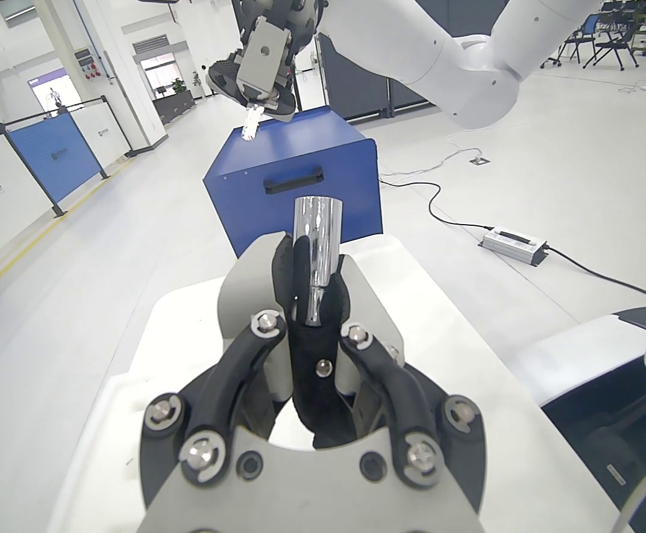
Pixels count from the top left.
Is the surface at (104, 140) more in the foreground than the surface at (210, 345)?
No

Report the depth value at the surface at (330, 264). Measure in cm.
Approx. 11.2 centimetres

Need the closer of the surface at (472, 356) and the surface at (332, 130) to the camera.
The surface at (472, 356)

Guess how far the surface at (150, 467) is from the lens. Measure in cm.
Approx. 6.0 centimetres

What's the camera depth reading for the surface at (190, 208) in cm?
Approx. 274.7 centimetres

How far is the surface at (190, 208) from the surface at (332, 130) in cm?
Approx. 233.8 centimetres

